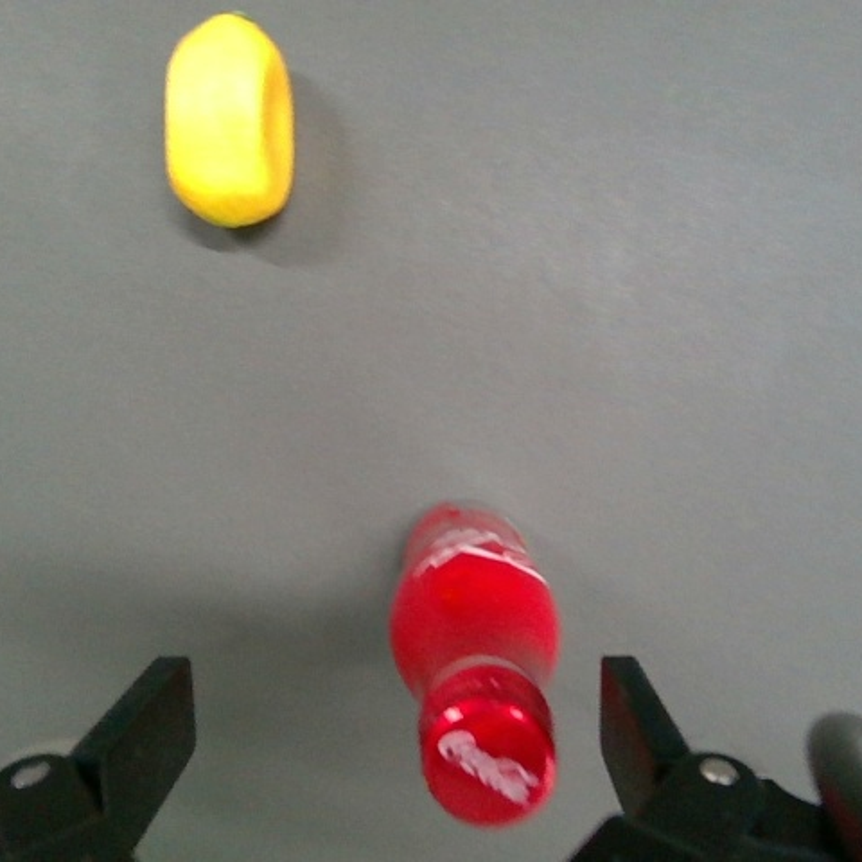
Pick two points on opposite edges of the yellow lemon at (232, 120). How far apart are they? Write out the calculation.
Physical size ≈ 5.1 cm
Edges: (166, 120), (293, 120)
Size in pixels = 293 − 166 = 127 px
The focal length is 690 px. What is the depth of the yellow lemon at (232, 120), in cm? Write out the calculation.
Distance from the camera = focal length × physical size / size in pixels = 690 × 5.1 / 127 = 27.7 cm
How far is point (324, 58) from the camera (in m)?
0.306
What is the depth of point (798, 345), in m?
0.314
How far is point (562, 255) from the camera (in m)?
0.311
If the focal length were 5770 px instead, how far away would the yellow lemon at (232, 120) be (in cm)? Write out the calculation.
Distance from the camera = focal length × physical size / size in pixels = 5770 × 5.1 / 127 = 231.7 cm
